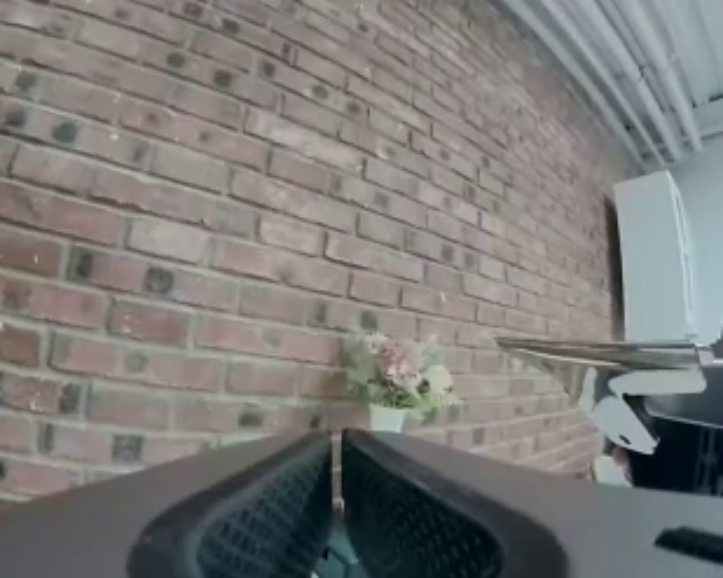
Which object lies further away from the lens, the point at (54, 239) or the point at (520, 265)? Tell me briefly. It would be the point at (520, 265).
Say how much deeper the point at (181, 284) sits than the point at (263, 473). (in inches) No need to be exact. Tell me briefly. The point at (181, 284) is 16 inches farther back.
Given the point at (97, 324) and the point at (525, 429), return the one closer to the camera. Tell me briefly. Pretty sure it's the point at (97, 324).
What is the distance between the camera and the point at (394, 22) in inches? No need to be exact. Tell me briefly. Estimated at 32 inches.
